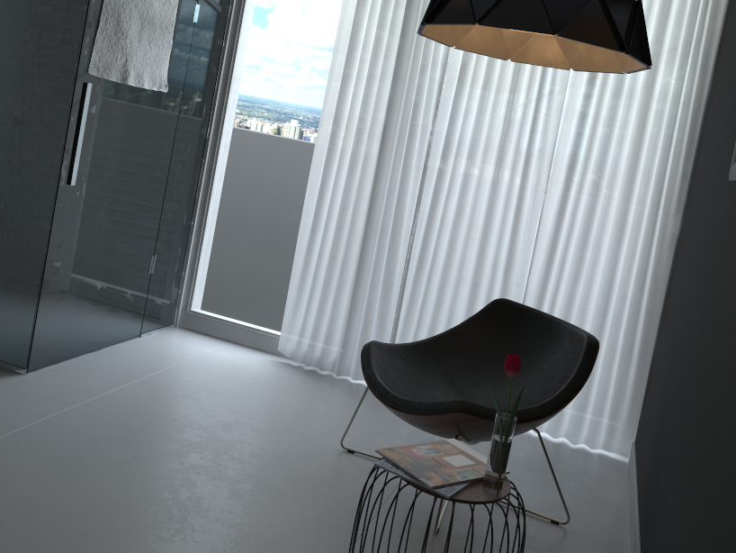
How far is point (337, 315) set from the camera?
4219 mm

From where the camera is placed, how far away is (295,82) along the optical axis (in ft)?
14.0

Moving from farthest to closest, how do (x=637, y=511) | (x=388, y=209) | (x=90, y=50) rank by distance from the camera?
(x=388, y=209)
(x=90, y=50)
(x=637, y=511)

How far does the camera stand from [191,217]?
14.6 ft

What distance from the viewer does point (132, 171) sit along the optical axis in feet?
12.5

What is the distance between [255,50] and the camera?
14.2ft

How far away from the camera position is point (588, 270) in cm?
381

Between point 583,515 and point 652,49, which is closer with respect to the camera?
point 583,515

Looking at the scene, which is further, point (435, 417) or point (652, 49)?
point (652, 49)

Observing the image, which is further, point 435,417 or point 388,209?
point 388,209

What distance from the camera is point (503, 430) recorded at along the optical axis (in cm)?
207

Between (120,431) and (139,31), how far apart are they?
69.5 inches

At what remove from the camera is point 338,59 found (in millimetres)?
4058

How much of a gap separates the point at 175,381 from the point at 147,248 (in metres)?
0.77

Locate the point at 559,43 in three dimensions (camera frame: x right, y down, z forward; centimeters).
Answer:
(55, -67, 223)

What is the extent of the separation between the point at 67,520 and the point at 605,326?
2.48 m

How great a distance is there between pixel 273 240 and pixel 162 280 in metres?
0.64

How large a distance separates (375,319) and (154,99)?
157cm

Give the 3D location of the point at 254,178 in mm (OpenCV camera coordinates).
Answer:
(-638, -545, 4417)

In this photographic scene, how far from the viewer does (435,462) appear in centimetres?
220

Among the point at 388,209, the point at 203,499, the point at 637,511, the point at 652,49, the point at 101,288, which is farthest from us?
the point at 388,209

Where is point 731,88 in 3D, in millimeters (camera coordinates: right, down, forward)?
(1281, -659, 2745)

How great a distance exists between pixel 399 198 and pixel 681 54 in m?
1.50
